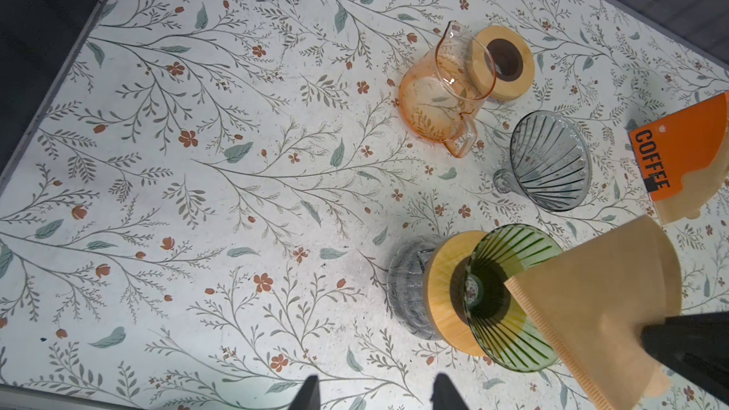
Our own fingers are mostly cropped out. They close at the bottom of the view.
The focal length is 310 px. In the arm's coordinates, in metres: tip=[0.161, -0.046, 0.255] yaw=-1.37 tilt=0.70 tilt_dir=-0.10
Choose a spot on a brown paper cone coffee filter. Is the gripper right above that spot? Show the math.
Brown paper cone coffee filter: at (604, 290)
Spot straight below the gripper: (316, 317)
Error right in the picture: about 0.137 m
Error up in the picture: about 0.027 m
Picture right, in the arm's axes = (cos(yaw), sin(yaw)) = (cos(-1.37), sin(-1.37)) = (0.199, -0.980)
Picture up, in the arm's axes = (-sin(yaw), cos(yaw)) = (0.980, 0.199)
Move = error right * picture right + error up * picture up = 0.137 * (0.199, -0.980) + 0.027 * (0.980, 0.199) = (0.054, -0.129) m
New position = tip + move = (0.161, -0.046) + (0.054, -0.129) = (0.215, -0.175) m
Distance to move = sqrt(0.054^2 + (-0.129)^2) = 0.140 m
Lined up (within 0.02 m)? 0.140 >= 0.02, so no
